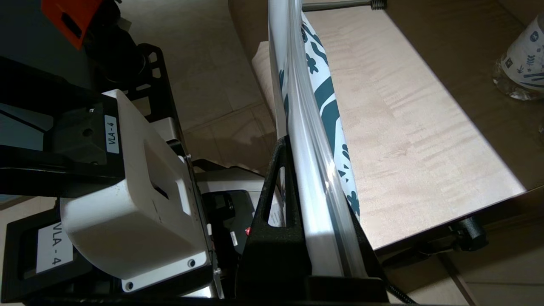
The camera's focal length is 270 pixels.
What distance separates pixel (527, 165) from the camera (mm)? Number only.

294

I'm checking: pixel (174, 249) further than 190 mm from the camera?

yes

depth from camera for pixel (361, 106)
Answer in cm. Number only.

34.5

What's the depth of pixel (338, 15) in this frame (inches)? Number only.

16.4

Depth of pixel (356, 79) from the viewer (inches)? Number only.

14.3

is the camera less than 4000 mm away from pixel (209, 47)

yes

